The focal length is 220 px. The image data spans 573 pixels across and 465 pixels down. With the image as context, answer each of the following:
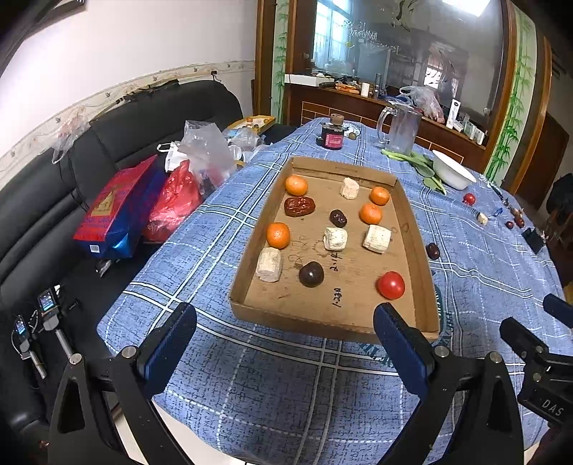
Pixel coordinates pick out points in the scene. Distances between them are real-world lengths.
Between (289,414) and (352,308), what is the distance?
12.5 centimetres

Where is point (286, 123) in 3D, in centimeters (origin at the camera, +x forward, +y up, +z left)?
(133.3, 78.9, -0.5)

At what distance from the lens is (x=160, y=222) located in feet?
2.010

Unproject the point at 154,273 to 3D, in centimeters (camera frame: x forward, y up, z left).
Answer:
(21.3, -3.7, 14.6)

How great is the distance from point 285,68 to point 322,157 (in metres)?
1.066

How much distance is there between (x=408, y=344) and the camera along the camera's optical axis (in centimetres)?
6.9

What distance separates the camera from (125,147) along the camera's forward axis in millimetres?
713

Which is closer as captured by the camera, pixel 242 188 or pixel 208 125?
pixel 242 188

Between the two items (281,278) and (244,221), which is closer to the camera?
(281,278)

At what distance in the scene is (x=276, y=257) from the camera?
0.754 feet

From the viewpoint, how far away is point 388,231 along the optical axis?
0.851ft

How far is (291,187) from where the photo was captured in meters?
0.333

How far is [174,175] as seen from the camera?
25.01 inches

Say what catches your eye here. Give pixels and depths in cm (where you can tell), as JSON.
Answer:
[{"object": "black sofa", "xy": [54, 200]}, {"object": "shallow cardboard tray", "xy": [417, 243], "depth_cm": 25.6}, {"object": "red tomato", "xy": [390, 284], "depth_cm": 21.3}, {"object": "red date", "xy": [299, 206], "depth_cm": 30.4}]

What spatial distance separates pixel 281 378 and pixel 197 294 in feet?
0.388

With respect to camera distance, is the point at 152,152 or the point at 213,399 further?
the point at 152,152

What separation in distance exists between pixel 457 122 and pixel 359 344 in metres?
1.270

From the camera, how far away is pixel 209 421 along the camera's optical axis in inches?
4.99
